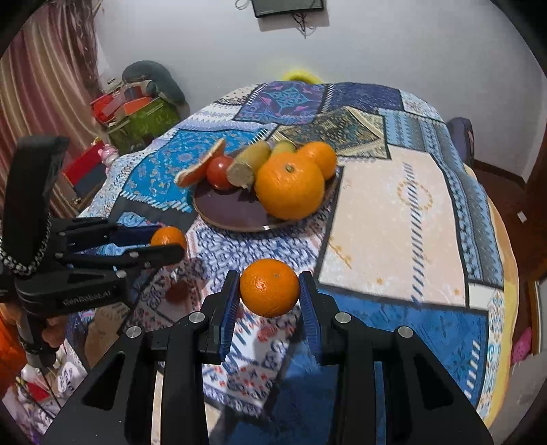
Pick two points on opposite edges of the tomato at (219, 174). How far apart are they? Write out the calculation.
True span ≈ 4.6 cm
Edges: (219, 156), (219, 190)
Span in the image = 190 - 156 = 34 px
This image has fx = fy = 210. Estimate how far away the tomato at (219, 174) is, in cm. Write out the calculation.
Depth = focal length * true span / span in the image = 210 * 4.6 / 34 = 28.4 cm
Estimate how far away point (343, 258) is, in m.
0.197
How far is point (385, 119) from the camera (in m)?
0.362
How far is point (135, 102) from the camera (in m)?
1.080
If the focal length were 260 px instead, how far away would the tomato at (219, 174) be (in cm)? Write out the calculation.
Depth = focal length * true span / span in the image = 260 * 4.6 / 34 = 35.2 cm
